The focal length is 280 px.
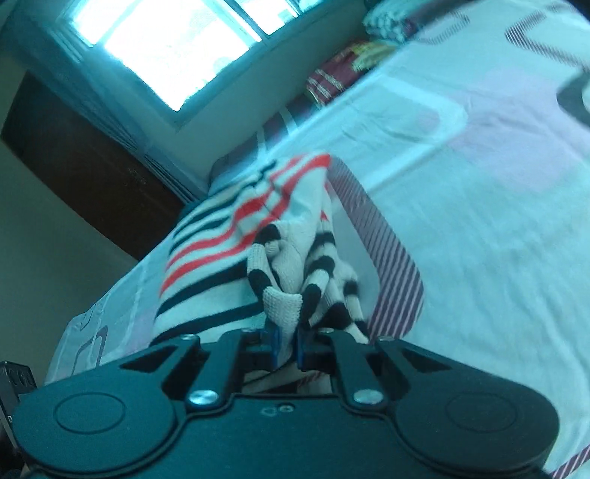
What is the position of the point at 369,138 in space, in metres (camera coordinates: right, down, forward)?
(0.082, -0.113, 0.287)

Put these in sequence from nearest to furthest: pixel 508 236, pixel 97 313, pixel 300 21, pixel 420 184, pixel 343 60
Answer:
1. pixel 508 236
2. pixel 420 184
3. pixel 97 313
4. pixel 343 60
5. pixel 300 21

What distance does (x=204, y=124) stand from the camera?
1.733 m

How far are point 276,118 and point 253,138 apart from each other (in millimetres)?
195

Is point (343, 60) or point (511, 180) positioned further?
point (343, 60)

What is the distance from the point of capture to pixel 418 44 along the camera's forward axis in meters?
0.363

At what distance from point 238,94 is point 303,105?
469mm

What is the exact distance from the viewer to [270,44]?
4.870 feet

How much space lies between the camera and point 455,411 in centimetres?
4.6

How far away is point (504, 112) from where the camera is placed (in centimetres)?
18.4

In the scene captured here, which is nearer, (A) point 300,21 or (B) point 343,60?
(B) point 343,60

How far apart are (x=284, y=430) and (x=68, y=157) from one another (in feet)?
8.303

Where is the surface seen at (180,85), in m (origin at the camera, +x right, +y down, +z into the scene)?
(-0.804, -1.107, 1.656)

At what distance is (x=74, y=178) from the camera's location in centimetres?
176.5

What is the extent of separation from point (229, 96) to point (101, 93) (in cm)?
89.4

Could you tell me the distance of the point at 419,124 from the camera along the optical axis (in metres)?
0.248

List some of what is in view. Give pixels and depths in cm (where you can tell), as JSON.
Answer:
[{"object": "sweater", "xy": [283, 267]}, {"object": "dark wooden cabinet", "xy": [81, 170], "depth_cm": 172.9}, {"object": "window", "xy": [171, 46]}]

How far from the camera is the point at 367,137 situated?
29.0cm
